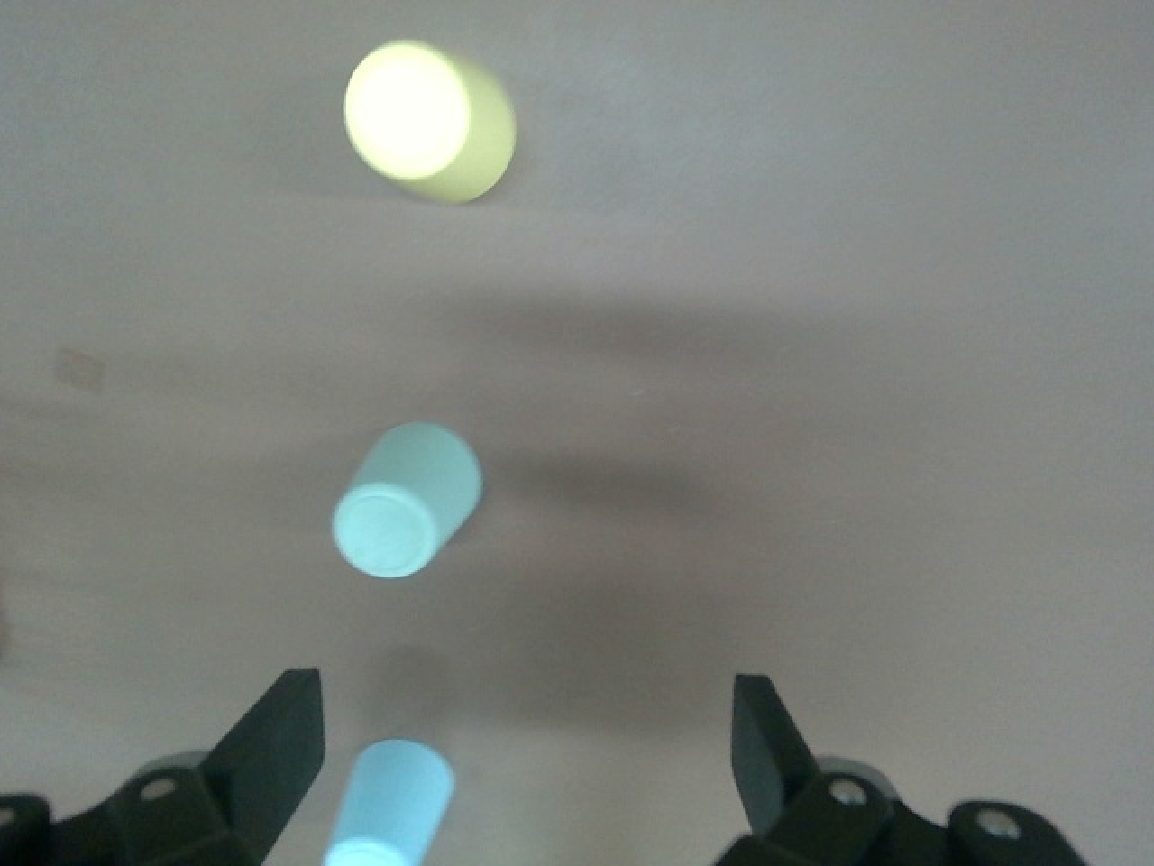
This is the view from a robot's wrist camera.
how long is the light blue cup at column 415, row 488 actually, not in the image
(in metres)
0.101m
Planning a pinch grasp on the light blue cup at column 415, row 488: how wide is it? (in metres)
0.062m
